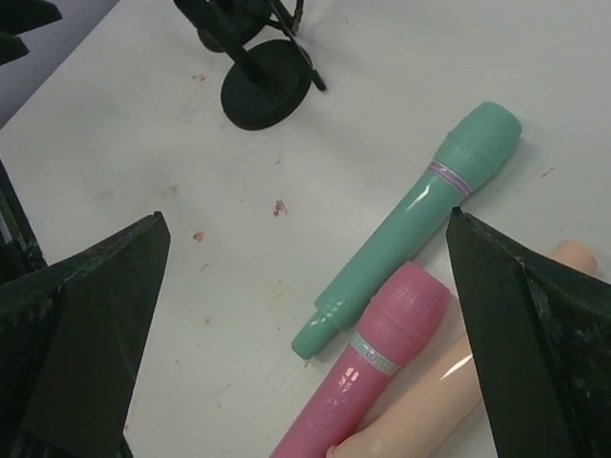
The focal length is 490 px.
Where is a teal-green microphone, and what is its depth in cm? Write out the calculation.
Location: (476, 149)
Endpoints: (292, 346), (510, 113)
Size in pixels = sqrt((510 - 292)^2 + (346 - 113)^2) = 319 px
Real size ≈ 23.3 cm
Depth = focal length * real size / size in pixels = 490 * 23.3 / 319 = 35.8 cm
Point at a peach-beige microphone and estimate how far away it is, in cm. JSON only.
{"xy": [417, 423], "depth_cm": 29.1}
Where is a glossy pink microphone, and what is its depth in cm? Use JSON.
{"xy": [403, 314], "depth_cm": 31.9}
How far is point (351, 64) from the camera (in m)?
0.500
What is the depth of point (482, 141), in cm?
35.1
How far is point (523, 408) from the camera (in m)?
0.094
